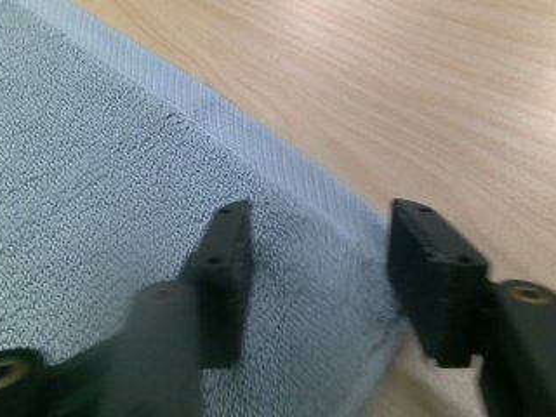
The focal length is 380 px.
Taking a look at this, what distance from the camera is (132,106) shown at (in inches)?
5.62

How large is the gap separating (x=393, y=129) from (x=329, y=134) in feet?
0.078

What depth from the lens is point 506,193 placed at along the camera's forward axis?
0.407ft

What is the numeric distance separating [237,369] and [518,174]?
0.365 ft

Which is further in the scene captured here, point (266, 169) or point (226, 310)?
point (266, 169)

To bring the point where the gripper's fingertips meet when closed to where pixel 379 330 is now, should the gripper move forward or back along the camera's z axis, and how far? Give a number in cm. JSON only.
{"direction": "back", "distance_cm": 2.4}

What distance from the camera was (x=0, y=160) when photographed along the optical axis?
0.435 ft

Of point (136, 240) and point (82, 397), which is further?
point (136, 240)

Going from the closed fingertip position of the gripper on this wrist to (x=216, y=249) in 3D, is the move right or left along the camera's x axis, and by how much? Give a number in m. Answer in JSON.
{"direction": "left", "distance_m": 0.024}

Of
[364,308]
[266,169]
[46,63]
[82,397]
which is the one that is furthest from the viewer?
[46,63]

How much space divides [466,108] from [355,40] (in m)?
0.055

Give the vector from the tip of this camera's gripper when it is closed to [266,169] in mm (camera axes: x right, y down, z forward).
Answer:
(-15, -21, 6)

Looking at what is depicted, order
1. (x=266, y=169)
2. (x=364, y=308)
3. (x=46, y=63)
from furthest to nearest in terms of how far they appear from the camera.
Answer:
(x=46, y=63), (x=266, y=169), (x=364, y=308)

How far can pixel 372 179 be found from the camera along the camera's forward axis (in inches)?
5.09

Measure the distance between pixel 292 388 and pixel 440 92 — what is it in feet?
0.396

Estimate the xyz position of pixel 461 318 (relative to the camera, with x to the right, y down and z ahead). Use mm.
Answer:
(35, 21, 70)

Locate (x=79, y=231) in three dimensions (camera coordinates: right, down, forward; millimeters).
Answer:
(-58, 7, 112)

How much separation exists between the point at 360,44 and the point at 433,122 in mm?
49

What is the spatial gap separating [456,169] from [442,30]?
0.234 feet

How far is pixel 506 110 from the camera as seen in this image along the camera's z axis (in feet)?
0.457

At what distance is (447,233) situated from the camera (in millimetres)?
78

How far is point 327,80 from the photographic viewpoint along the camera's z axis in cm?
15.2

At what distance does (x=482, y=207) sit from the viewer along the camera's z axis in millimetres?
122

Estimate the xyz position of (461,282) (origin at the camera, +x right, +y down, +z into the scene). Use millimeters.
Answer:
(34, 14, 68)

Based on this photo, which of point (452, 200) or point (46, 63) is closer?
point (452, 200)

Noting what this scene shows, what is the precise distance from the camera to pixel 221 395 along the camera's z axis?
0.284ft

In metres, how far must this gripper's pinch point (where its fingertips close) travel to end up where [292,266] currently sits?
0.018
